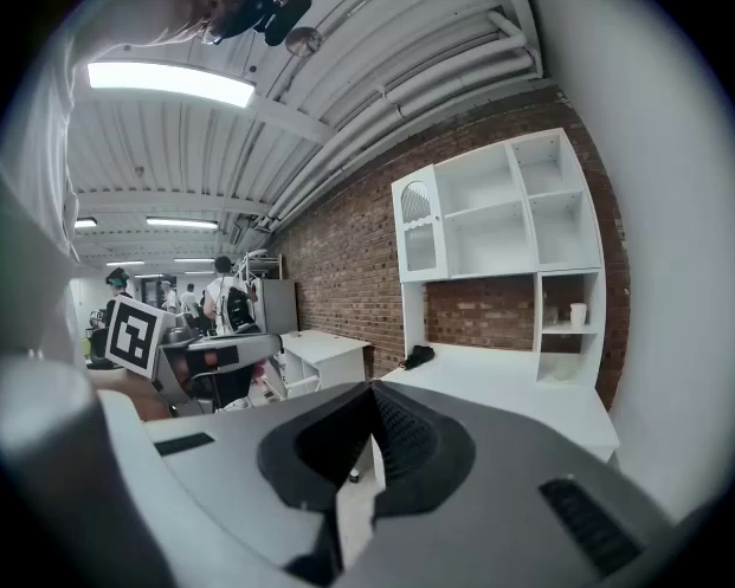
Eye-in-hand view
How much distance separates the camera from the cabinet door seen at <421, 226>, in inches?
roughly 37.0 inches

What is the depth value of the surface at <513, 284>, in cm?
roughly 87.8 centimeters

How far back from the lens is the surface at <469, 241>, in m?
roughly 0.979 meters

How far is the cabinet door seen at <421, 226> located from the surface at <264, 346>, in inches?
roughly 37.9 inches

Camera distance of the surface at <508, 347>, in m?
roughly 0.903 meters

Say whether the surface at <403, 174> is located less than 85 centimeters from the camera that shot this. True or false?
false

